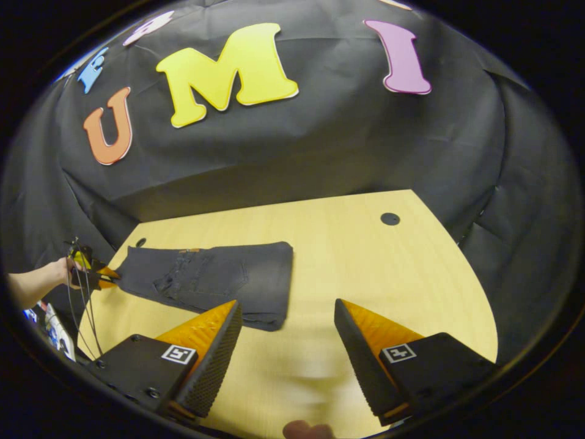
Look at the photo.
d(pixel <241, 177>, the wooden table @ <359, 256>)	15.9 inches.
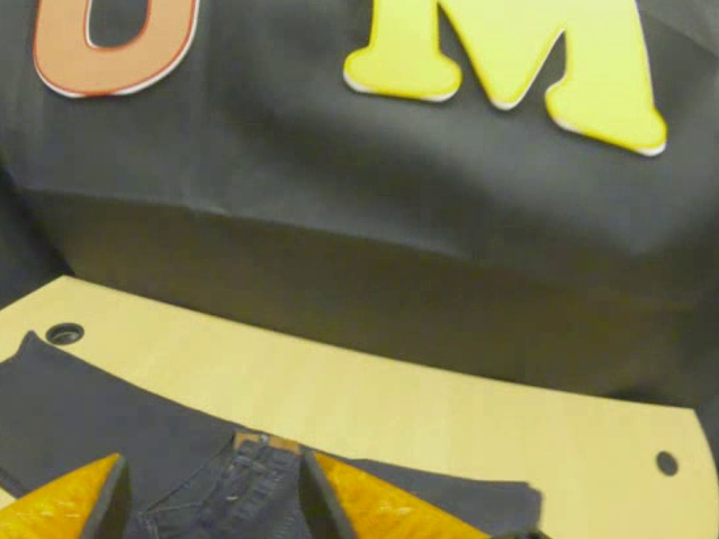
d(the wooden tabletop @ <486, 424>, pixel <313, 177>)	14.8 inches.
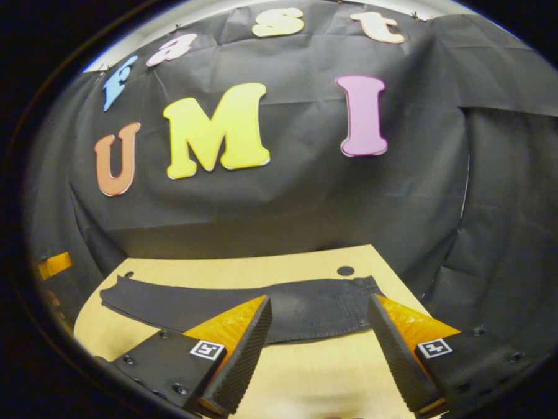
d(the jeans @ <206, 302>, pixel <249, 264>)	9.9 inches.
